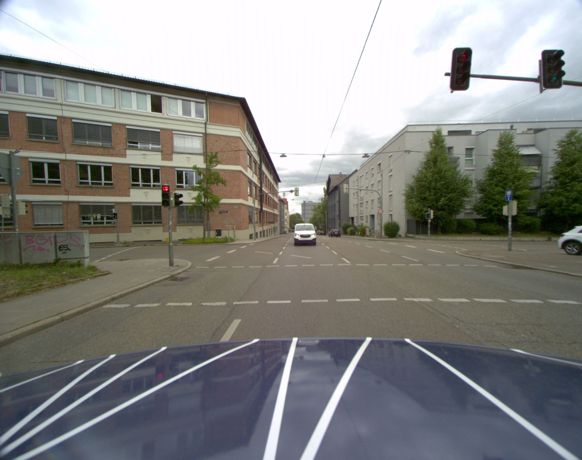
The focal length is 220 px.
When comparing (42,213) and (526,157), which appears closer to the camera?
(42,213)

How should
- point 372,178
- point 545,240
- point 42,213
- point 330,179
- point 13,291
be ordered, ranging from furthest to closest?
1. point 330,179
2. point 372,178
3. point 545,240
4. point 42,213
5. point 13,291

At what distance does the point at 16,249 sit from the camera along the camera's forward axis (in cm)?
748

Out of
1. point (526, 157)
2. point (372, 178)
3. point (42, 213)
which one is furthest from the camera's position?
point (372, 178)

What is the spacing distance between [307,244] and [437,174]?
15.7 metres

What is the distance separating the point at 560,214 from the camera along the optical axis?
70.3ft

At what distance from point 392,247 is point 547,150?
26.8m

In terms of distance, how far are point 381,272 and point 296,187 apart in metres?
18.0

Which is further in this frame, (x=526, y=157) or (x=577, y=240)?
(x=526, y=157)

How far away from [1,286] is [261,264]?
7.27 meters

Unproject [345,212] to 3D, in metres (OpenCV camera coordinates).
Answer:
(14.11, -4.49, 55.69)

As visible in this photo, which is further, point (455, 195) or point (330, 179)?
point (330, 179)

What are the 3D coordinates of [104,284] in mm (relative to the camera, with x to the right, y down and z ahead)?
(-5518, 1618, 6621)

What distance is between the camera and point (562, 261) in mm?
9073

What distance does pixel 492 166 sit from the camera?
83.7ft

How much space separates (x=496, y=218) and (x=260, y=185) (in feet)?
101

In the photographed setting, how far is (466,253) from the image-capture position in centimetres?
1226

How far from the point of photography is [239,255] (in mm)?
12922

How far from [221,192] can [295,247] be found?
1187 cm

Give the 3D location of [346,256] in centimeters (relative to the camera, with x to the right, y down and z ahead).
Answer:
(298, 143, 1161)

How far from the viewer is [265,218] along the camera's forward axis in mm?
42938

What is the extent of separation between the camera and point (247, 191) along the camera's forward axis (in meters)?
27.9

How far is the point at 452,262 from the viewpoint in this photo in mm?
9754
